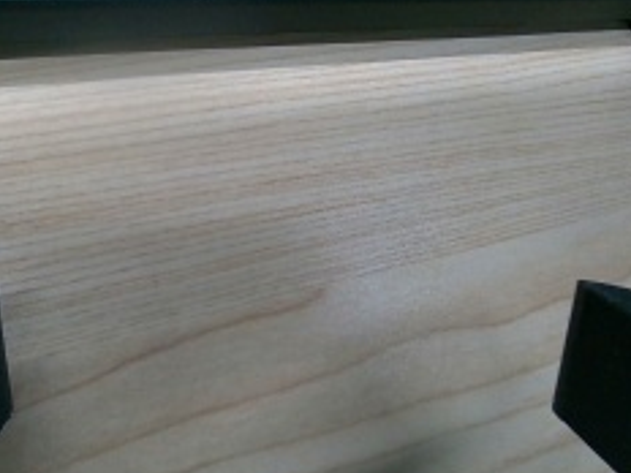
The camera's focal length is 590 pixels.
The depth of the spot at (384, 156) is 17 centimetres.
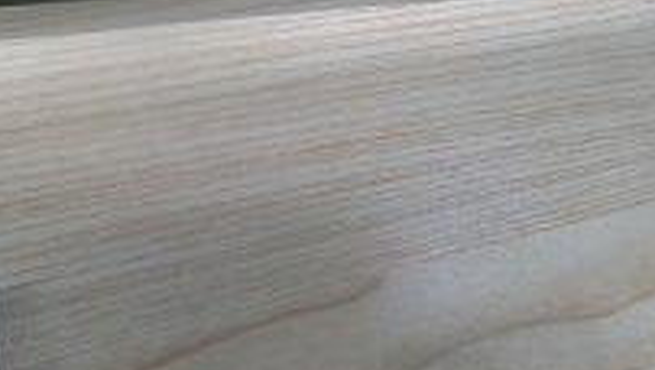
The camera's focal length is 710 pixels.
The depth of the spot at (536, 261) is 15 centimetres.
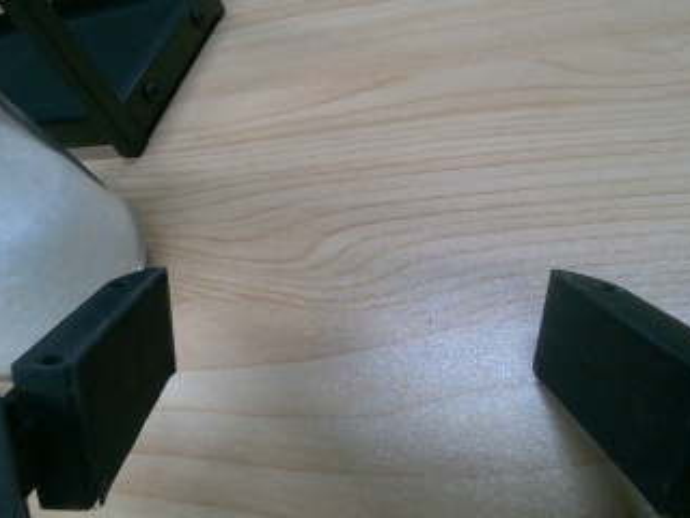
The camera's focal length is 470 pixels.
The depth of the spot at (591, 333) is 8 centimetres.
